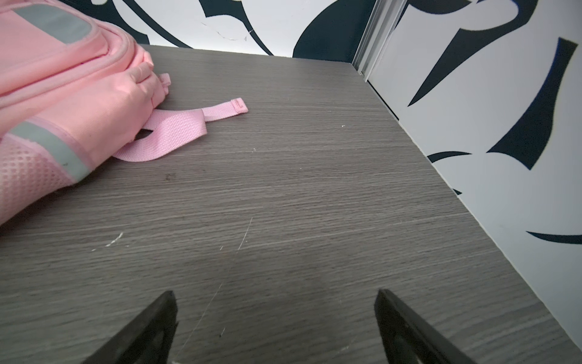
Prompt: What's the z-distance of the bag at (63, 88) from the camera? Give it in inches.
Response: approx. 5.8 inches

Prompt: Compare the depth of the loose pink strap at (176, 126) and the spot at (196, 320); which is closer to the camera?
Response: the spot at (196, 320)

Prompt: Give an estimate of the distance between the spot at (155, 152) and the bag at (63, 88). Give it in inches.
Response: approx. 2.8 inches

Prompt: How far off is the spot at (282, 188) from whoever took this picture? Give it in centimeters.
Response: approx. 19.7 centimeters

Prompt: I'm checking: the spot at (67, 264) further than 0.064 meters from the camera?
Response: yes

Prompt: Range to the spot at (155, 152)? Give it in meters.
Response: approx. 0.190 meters

